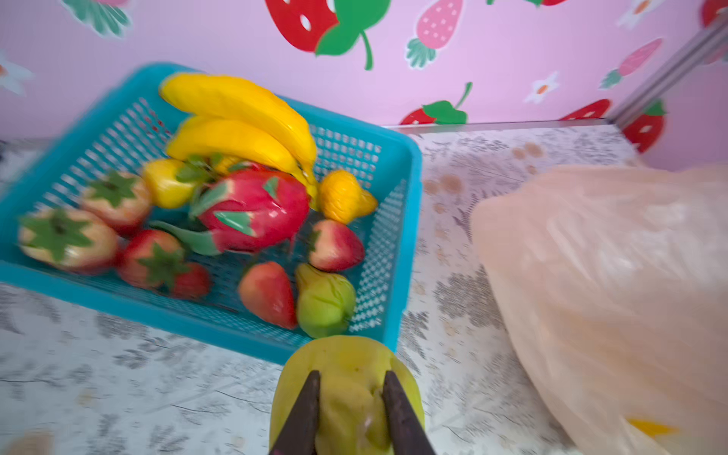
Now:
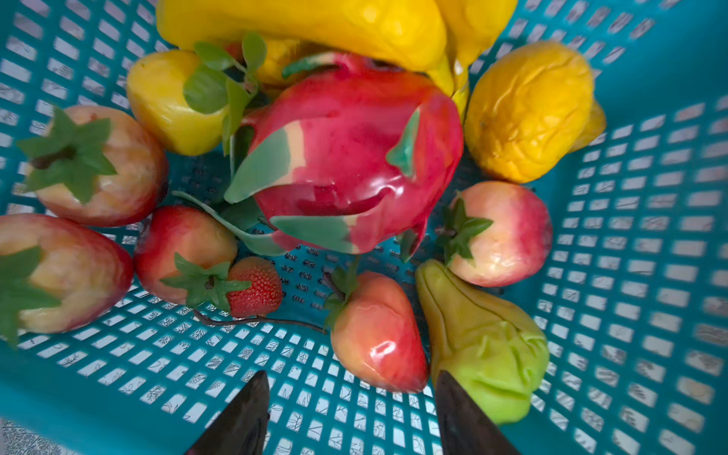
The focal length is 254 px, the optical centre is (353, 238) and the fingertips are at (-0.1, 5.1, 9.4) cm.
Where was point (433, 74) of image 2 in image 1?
[294, 174]
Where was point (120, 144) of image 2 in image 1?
[139, 188]
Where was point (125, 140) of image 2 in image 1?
[142, 188]
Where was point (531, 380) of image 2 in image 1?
[340, 297]
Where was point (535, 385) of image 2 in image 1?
[343, 301]
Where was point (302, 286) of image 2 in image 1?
[224, 285]
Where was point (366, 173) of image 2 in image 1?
[259, 199]
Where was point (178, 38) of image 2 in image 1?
[176, 154]
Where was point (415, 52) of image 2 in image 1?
[282, 164]
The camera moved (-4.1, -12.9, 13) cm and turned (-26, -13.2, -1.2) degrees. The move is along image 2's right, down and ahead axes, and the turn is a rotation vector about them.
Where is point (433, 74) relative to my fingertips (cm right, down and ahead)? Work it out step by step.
In image 1: (294, 174)
Lens distortion: small
Without the rotation = (294, 174) rotated by (26, 13.2, 1.2) degrees = (350, 27)
Shift in x = 350 − 433 = -83 px
Pixels from centre = 350 − 353 = -3 px
Depth = (focal length × move right − pixels from centre × move ahead) / shift = (254 × (-4.1) − (-3) × 13) / (-83) = (-1041.4 − (-39)) / (-83) = -1002.4 / (-83) = 12.1 cm
Right of the camera ≈ 3.8 cm
Down from the camera ≈ -7.4 cm
Offset = (right, down, depth) − fingertips = (3.8, -7.4, 12.1) − (-0.1, 5.1, 9.4) = (3.9, -12.5, 2.7) cm
Between the fingers? no
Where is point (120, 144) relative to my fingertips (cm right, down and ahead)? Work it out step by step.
In image 1: (139, 188)
Lens distortion: small
Without the rotation = (139, 188) rotated by (26, 13.2, 1.2) degrees = (195, 63)
Shift in y = 63 − 144 = -81 px
Pixels from centre = 63 − 238 = -175 px
Depth = (focal length × move down − pixels from centre × move ahead) / shift = (254 × (-12.9) − (-175) × 13) / (-81) = (-3276.6 − (-2275)) / (-81) = -1001.6 / (-81) = 12.4 cm
Right of the camera ≈ -11.4 cm
Down from the camera ≈ -4.3 cm
Offset = (right, down, depth) − fingertips = (-11.4, -4.3, 12.4) − (-0.1, 5.1, 9.4) = (-11.3, -9.4, 3.0) cm
Between the fingers? no
